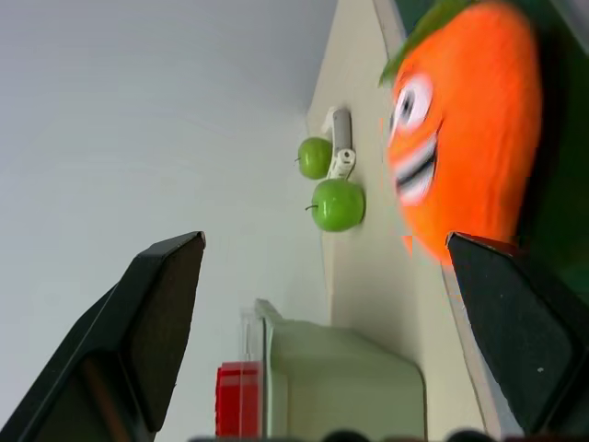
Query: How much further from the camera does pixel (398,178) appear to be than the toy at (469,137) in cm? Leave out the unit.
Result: 4.0
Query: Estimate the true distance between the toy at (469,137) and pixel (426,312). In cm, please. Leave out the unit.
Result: 21.0
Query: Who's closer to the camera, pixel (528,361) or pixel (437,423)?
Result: pixel (528,361)
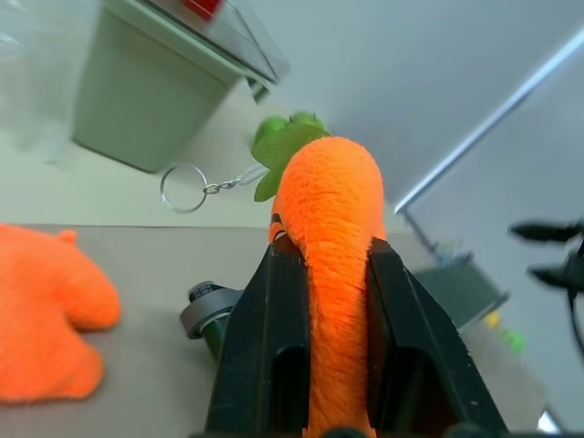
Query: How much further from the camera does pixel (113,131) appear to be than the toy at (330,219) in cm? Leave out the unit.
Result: 24.8
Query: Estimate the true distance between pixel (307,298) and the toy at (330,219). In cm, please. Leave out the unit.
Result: 2.0
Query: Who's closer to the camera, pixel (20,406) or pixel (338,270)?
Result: pixel (338,270)
